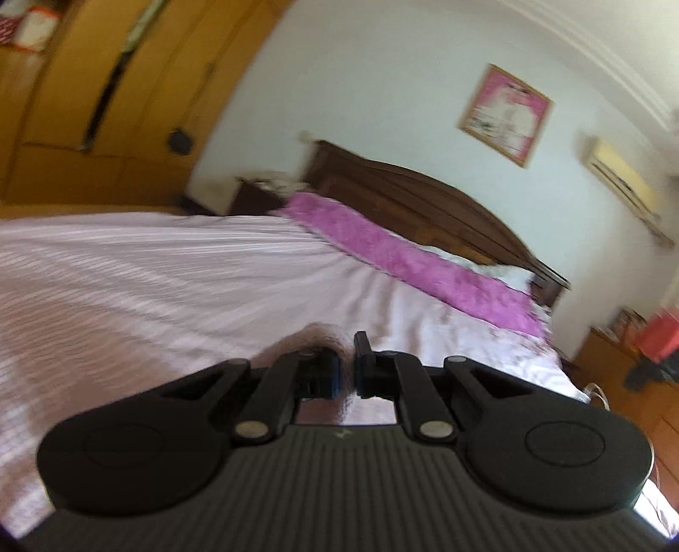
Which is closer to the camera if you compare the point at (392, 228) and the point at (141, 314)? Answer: point at (141, 314)
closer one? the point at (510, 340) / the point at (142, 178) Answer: point at (510, 340)
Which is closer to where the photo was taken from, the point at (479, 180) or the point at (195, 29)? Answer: point at (195, 29)
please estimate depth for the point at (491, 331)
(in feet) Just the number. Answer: 5
